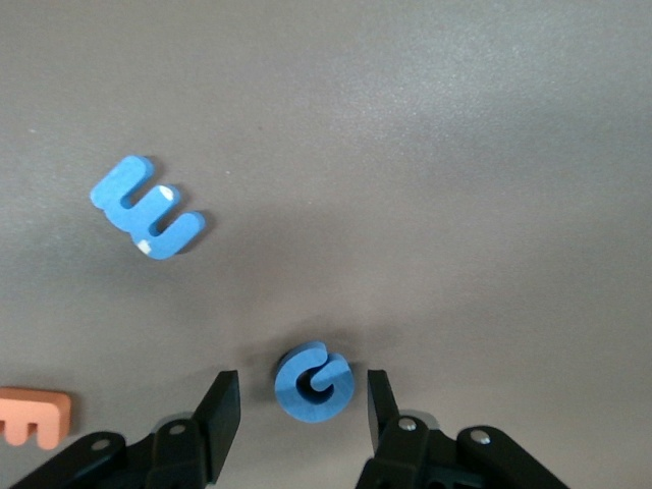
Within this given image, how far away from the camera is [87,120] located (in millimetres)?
145

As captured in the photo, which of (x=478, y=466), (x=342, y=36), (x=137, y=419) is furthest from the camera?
(x=137, y=419)

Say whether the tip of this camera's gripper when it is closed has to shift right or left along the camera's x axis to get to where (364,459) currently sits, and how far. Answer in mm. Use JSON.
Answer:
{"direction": "right", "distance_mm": 27}

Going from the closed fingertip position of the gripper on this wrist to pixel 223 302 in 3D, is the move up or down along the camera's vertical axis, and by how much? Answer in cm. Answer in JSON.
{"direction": "up", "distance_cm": 3.7}

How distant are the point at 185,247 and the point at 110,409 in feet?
0.25

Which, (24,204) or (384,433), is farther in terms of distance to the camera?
(24,204)

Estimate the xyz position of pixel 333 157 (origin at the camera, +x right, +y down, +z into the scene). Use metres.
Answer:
(0.002, -0.034, 0.152)

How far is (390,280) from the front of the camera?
0.16 metres

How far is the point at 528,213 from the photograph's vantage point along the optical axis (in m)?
0.16

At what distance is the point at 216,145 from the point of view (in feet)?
0.49

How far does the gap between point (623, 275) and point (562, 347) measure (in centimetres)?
4.0

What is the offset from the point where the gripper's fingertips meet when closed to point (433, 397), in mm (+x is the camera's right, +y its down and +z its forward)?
(57, 7, 8)

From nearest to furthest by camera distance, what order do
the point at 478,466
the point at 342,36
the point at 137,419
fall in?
1. the point at 478,466
2. the point at 342,36
3. the point at 137,419

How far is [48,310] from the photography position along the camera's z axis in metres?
0.16

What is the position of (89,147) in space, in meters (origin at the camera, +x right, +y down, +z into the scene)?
(-0.089, -0.037, 0.146)

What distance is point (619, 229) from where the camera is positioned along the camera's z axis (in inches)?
6.43

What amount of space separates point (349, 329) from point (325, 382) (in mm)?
23

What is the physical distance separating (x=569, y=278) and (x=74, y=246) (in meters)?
0.20

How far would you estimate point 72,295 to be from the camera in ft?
0.51

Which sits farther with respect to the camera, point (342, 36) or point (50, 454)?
point (50, 454)

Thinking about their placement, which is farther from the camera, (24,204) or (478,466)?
(24,204)

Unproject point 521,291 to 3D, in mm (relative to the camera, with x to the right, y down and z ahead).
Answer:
(81, 19, 165)

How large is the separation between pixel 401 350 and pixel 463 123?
0.10 metres

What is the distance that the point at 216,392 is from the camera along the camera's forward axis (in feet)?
0.45

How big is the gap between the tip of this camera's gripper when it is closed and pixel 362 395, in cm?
2.6

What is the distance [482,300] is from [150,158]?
0.14m

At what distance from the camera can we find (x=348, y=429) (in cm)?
17.2
